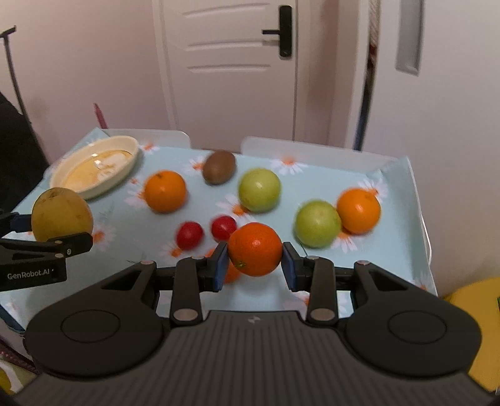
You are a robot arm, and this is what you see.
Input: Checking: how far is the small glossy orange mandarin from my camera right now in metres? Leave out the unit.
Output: 0.125
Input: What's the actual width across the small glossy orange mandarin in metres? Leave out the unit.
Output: 0.031
